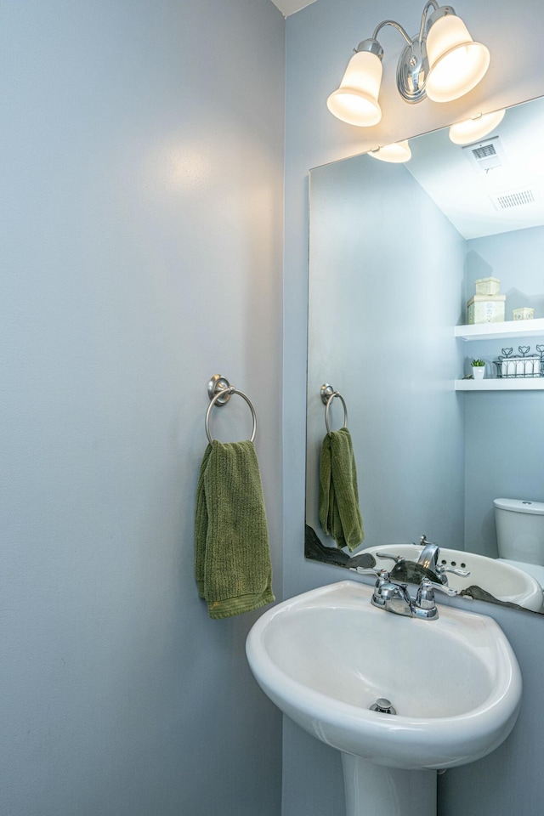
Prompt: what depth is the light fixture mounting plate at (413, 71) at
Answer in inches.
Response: 48.1

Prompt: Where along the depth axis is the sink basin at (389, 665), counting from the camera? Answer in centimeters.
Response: 118.9

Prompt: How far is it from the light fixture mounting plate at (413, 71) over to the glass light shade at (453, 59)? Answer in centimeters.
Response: 12.0

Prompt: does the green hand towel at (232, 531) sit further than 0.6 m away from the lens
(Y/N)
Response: Y.

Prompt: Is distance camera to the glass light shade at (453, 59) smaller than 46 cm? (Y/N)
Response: N.

